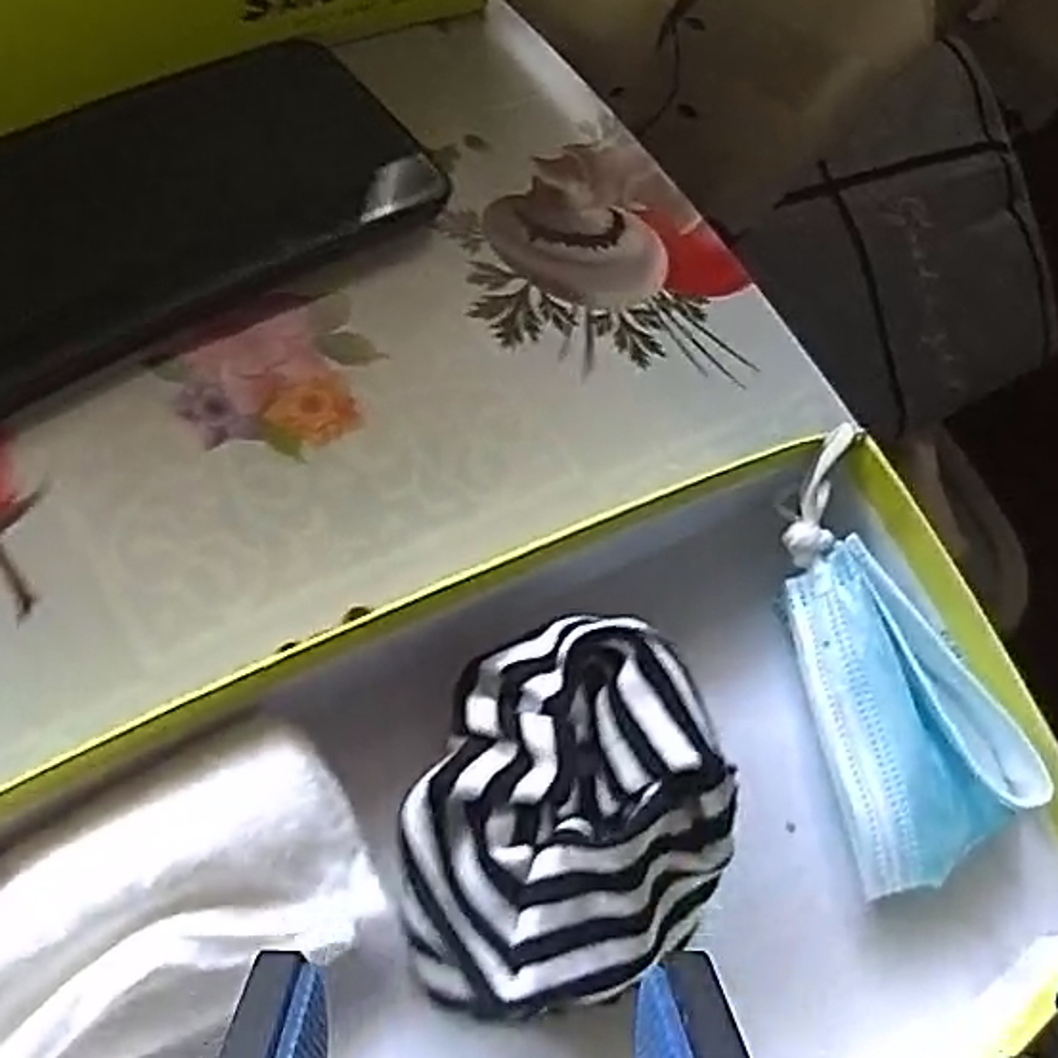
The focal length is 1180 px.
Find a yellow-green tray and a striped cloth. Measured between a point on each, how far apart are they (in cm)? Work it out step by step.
Yellow-green tray: at (802, 1011), depth ≈ 26.6 cm
Striped cloth: at (567, 823), depth ≈ 22.9 cm
Offset in the image plane ≈ 7.8 cm
Depth offset = 26.6 - 22.9 = 3.7 cm
Total distance = √(offset in the image plane² + depth offset²) = √(7.8² + 3.7²) = 8.6 cm
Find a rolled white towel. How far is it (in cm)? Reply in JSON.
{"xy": [98, 938], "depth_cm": 19.7}
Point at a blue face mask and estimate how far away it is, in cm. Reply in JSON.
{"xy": [892, 727], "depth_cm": 27.2}
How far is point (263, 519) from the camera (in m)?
0.266
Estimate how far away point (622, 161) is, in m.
0.346
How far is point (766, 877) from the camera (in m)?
0.274
